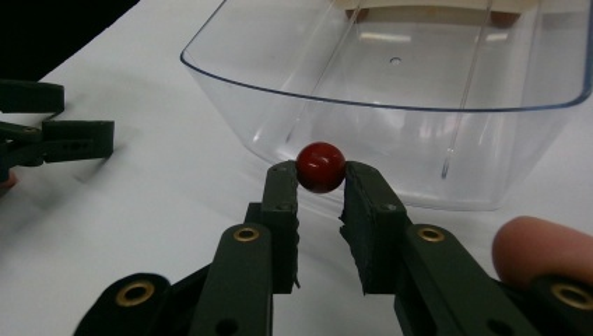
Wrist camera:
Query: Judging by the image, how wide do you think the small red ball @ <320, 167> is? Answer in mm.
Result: 15 millimetres
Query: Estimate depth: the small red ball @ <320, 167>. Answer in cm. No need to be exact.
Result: 9 centimetres
